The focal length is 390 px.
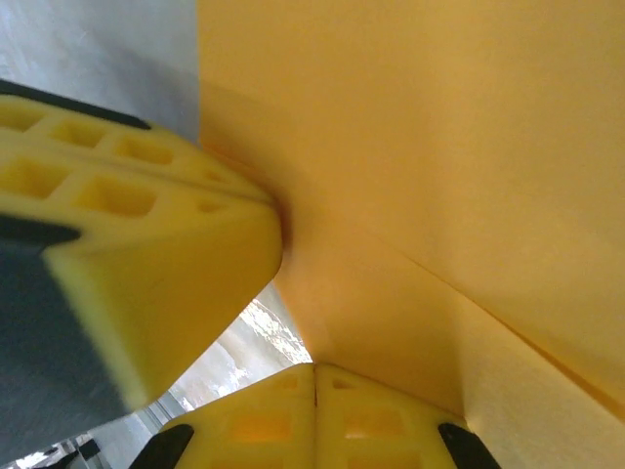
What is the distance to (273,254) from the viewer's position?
7.6 cm

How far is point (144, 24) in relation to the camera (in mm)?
87

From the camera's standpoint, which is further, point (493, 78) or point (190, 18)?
point (190, 18)

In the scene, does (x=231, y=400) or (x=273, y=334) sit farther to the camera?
(x=273, y=334)

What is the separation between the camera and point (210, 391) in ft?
0.502

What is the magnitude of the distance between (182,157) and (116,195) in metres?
0.017

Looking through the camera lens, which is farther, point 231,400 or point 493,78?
point 231,400

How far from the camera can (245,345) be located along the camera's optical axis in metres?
0.114

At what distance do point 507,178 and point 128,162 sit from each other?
6.1 cm

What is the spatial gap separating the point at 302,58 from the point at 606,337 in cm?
5.7

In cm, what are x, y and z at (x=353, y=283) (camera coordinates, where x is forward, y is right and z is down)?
(7.3, 0.8, 0.9)

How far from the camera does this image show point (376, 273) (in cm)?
6.8

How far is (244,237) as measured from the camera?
0.067 meters

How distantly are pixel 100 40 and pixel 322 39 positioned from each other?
0.079m

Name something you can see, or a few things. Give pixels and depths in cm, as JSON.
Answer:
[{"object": "paper", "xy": [439, 176], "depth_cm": 5.3}]

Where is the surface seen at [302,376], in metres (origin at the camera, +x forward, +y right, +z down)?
(0.082, -0.002, 0.029)

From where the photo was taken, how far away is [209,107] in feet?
0.266

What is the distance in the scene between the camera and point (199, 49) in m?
0.076
